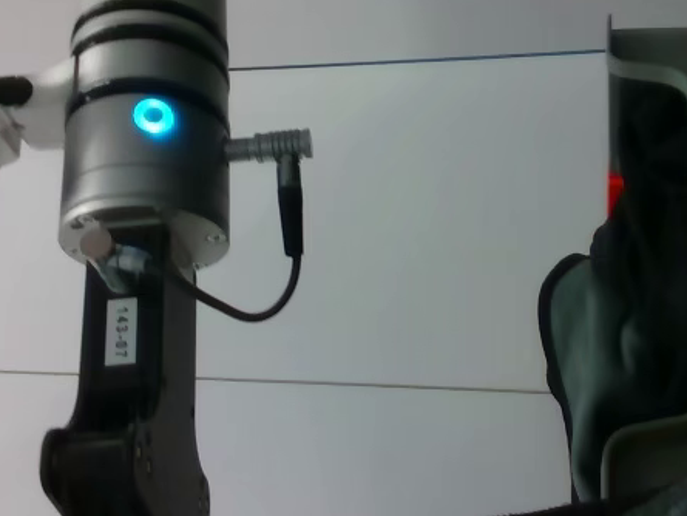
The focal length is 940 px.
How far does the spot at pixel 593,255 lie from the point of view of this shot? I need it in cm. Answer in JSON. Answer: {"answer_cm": 51.6}
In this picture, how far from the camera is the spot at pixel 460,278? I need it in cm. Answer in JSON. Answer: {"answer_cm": 66.2}
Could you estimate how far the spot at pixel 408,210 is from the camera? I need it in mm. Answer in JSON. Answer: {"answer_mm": 712}
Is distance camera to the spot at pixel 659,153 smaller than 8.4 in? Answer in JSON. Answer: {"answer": false}
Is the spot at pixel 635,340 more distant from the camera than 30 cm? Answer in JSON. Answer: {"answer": true}
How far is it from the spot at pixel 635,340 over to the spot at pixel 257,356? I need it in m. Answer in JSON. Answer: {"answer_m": 0.278}
